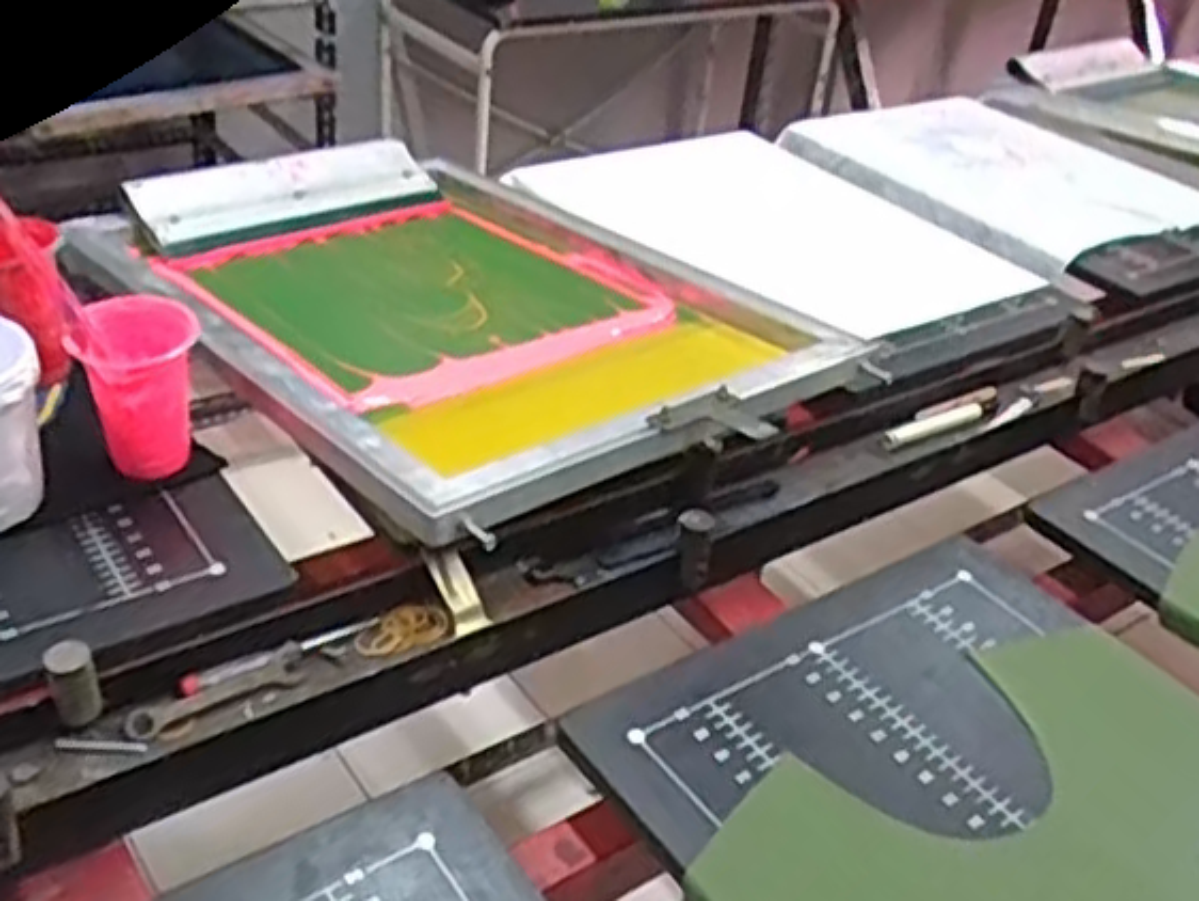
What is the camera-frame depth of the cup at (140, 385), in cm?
91.1
